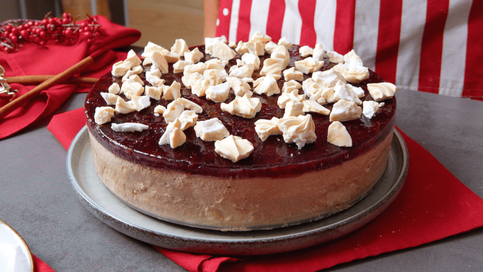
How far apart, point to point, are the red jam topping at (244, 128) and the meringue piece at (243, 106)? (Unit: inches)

1.0 inches.

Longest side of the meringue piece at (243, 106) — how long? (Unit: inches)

1.3 inches.

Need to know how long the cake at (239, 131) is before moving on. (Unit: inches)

9.3 inches.

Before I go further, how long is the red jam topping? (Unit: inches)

8.7 inches.

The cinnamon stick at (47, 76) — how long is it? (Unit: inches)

4.2 inches.

